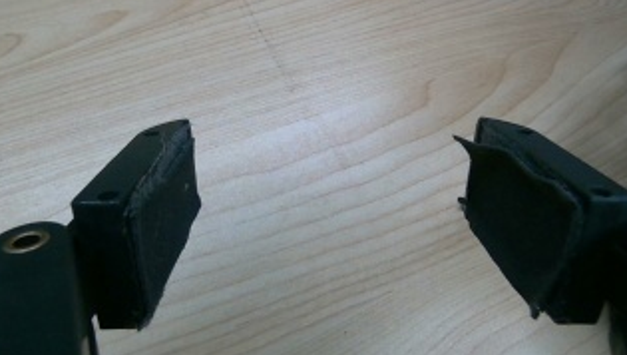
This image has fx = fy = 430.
Tell me the distance between the camera and the surface at (x=233, y=256). (Unit: inches) Return JSON. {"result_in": 6.8}
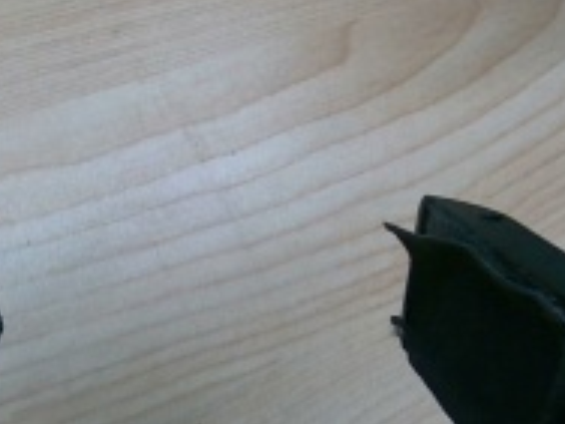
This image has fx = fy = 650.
Tell me the distance between the camera and the surface at (x=76, y=305). (Unit: inches) Return JSON. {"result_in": 5.8}
